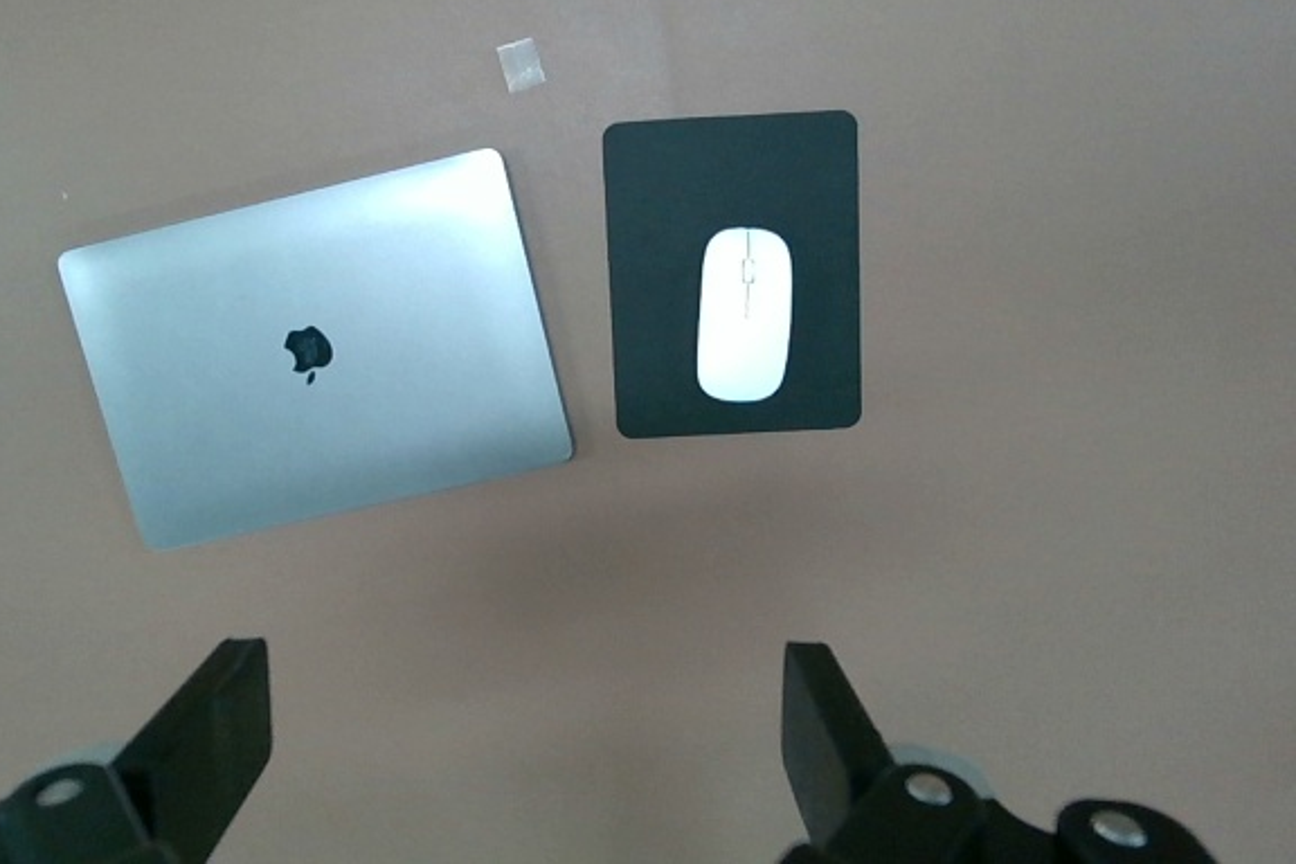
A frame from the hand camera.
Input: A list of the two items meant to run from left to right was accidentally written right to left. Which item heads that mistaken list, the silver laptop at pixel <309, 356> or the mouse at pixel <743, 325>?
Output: the mouse
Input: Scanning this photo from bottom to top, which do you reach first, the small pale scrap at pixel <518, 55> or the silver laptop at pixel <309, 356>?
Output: the silver laptop
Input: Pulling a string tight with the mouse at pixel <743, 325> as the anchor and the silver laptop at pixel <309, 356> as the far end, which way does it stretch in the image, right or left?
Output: left
